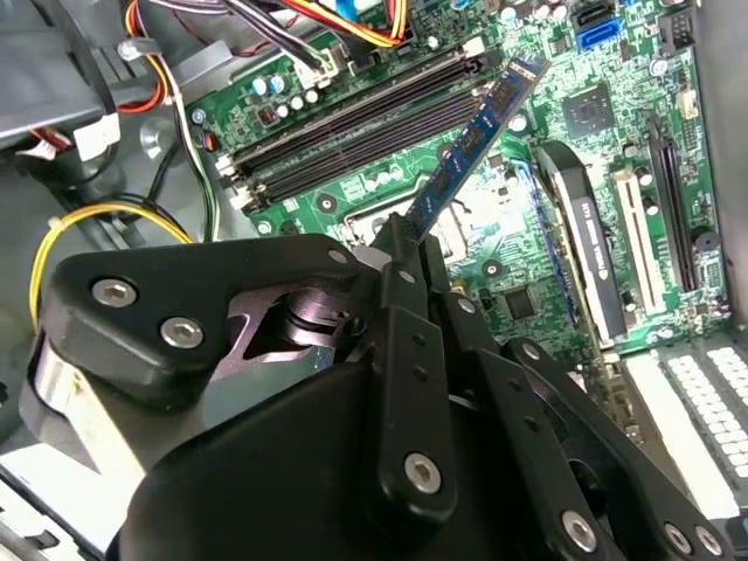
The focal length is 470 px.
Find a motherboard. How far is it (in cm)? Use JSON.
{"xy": [329, 151], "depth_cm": 25.2}
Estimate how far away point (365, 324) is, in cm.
11.7
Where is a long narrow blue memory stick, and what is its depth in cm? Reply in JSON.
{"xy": [520, 76], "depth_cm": 14.4}
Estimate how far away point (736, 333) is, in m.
0.271
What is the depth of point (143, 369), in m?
0.068
